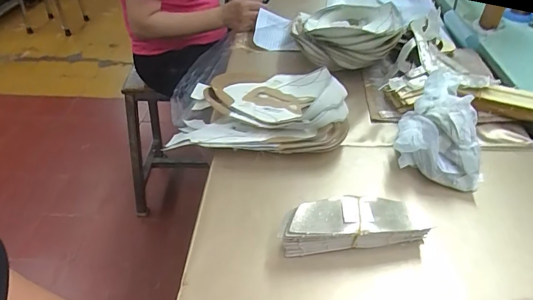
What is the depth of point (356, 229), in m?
0.448
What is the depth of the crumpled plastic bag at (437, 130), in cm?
59.4
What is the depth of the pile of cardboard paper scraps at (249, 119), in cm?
68.5
